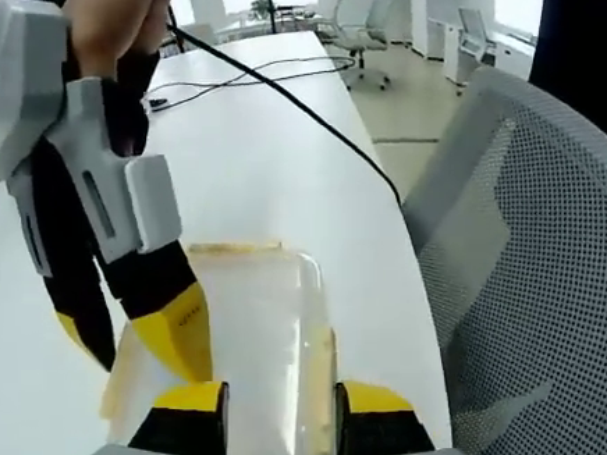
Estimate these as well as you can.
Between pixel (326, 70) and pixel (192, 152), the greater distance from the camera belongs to pixel (326, 70).
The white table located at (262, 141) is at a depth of 43.4 centimeters.
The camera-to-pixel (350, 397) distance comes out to 9.4 centimeters.
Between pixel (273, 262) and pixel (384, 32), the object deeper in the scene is pixel (384, 32).
